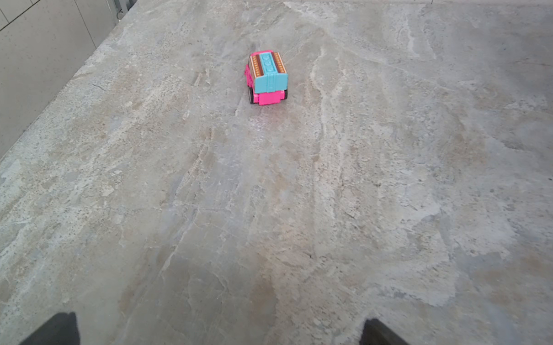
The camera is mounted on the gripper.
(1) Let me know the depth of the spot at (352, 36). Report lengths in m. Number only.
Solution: 0.306
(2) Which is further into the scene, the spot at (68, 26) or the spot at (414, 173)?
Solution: spot at (68, 26)
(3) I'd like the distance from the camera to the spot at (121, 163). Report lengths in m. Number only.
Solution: 0.215
